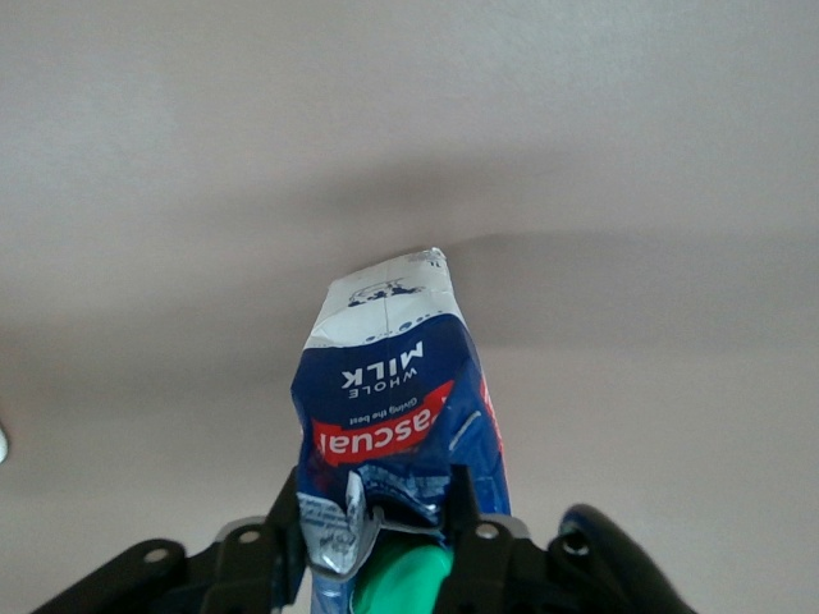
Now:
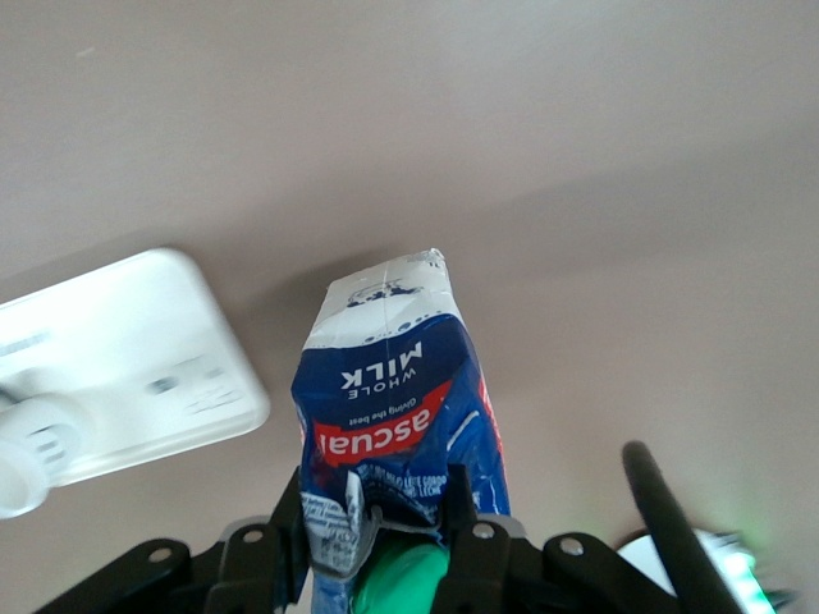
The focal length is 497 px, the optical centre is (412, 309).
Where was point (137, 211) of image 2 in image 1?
out of view
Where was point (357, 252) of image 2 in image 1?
[88, 306]
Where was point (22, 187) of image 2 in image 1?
out of view
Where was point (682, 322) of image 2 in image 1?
hidden
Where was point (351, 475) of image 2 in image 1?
moved
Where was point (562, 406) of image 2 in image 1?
hidden
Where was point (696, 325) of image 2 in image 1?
hidden
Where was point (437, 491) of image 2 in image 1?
moved
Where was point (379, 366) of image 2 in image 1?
moved
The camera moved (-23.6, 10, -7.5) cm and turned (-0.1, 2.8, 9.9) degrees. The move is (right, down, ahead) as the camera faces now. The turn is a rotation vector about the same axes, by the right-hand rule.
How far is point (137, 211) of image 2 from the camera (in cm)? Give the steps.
Same point in image 1: out of view, so can't triangulate
Depth by eye ≈ 46.3 cm
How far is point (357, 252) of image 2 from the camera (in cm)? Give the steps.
Same point in image 1: (88, 306)
Lens distortion: small
With the camera's turn undone = (88, 306) rotated by (0.1, -2.8, -9.9) degrees = (57, 365)
Disparity in x = 57 − 357 = -300 px
Pixels from centre = 57 − 412 = -355 px
Depth = (focal length × move right − pixels from centre × move ahead) / disparity = (497 × (-23.6) − (-355) × (-7.5)) / (-300) = (-11729.2 − 2662.5) / (-300) = -14391.7 / (-300) = 48.0 cm
